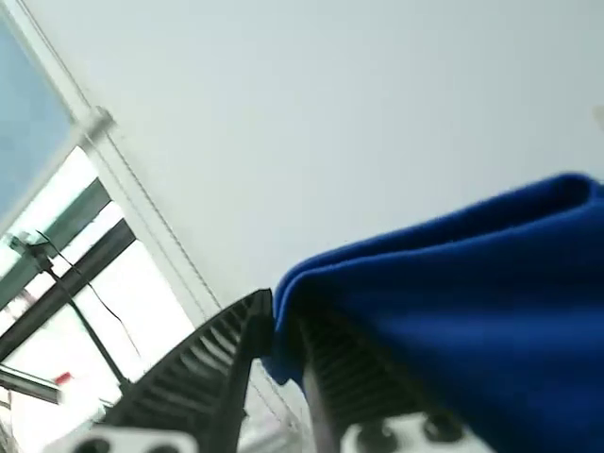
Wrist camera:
Which one is more in the foreground, the spot at (237, 192) or the spot at (71, 341)? Use a full sentence.
=> Between the spot at (237, 192) and the spot at (71, 341), the one closer to the camera is the spot at (237, 192).
For this image, determine the depth of the spot at (405, 60). Use a full sentence.
=> Relative to the camera, the spot at (405, 60) sits at a depth of 56.2 centimetres.
Compute the depth of the spot at (25, 112) in camera coordinates. Use a full sentence.
=> Relative to the camera, the spot at (25, 112) sits at a depth of 102.8 centimetres.
How far off is the spot at (71, 341) from the spot at (483, 20)? Use a full sentence.
=> The actual distance between the spot at (483, 20) and the spot at (71, 341) is close to 184.0 centimetres.
